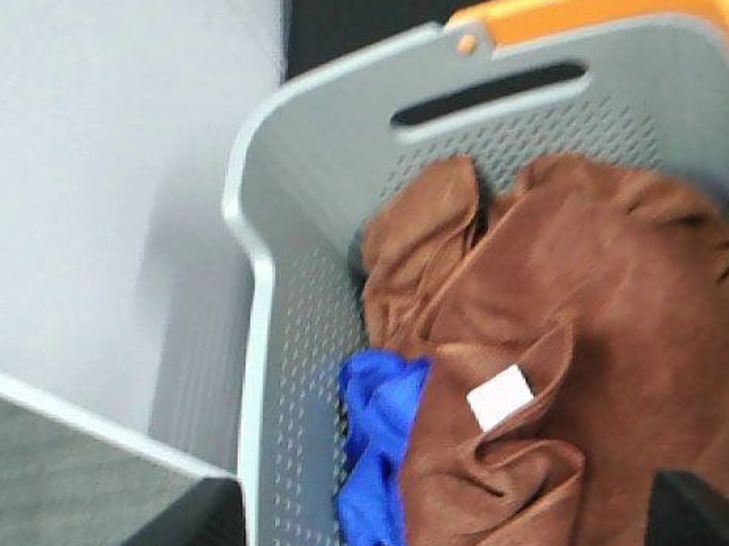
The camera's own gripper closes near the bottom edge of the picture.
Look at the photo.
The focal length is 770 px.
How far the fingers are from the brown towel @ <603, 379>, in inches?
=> Around 11.7 inches, I'd say.
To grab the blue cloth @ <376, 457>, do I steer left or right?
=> left
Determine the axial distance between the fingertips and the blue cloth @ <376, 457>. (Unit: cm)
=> It's 27.3 centimeters.
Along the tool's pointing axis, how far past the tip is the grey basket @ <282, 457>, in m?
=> That'd be 0.229 meters.
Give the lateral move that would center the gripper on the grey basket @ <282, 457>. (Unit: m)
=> Maybe 0.075 meters left.
